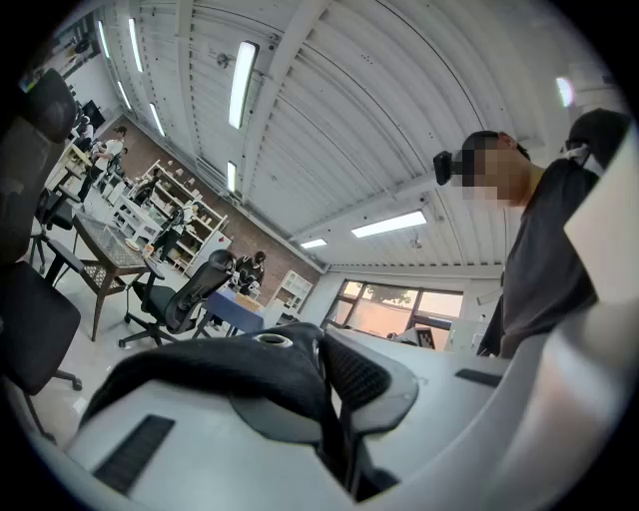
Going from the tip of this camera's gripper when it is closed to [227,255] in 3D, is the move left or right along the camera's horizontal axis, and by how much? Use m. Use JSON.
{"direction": "left", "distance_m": 0.757}

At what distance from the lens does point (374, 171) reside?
1733 millimetres

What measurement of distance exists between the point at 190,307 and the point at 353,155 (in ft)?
7.92

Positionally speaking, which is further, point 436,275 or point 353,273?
point 353,273

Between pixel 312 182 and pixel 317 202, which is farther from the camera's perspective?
pixel 317 202

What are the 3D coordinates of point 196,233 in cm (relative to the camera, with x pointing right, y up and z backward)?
(-338.0, 60.3, -345.0)

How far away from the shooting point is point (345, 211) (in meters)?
2.63

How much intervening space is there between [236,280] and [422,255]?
10.782ft

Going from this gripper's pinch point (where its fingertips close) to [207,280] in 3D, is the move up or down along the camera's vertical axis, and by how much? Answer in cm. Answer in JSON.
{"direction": "down", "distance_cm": 15.5}

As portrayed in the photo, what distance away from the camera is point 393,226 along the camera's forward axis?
1.90m

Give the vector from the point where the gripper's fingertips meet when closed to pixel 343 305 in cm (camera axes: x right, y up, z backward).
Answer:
(76.4, -152.9, -436.7)

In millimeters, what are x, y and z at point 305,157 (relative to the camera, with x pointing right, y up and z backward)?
(-217, 1526, -2097)

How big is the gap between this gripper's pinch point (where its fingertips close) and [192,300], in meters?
1.45

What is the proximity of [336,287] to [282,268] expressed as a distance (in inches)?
76.10

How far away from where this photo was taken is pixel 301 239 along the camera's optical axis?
4.67 metres

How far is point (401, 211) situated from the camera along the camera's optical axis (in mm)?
2030

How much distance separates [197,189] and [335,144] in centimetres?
430.7

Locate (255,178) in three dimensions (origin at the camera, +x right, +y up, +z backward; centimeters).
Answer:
(-155.3, 187.3, -326.9)

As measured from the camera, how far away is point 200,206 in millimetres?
3479

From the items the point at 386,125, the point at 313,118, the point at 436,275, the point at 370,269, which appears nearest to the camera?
the point at 386,125

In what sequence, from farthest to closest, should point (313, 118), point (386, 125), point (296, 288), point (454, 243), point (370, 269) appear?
1. point (296, 288)
2. point (370, 269)
3. point (454, 243)
4. point (313, 118)
5. point (386, 125)

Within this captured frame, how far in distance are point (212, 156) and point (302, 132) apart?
124.16 inches

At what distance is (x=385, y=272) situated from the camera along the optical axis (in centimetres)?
359.7

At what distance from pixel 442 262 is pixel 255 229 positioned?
16.608 ft

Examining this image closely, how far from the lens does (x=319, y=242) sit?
359.3cm

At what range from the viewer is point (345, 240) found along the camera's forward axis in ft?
12.00

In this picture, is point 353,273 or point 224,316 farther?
point 353,273
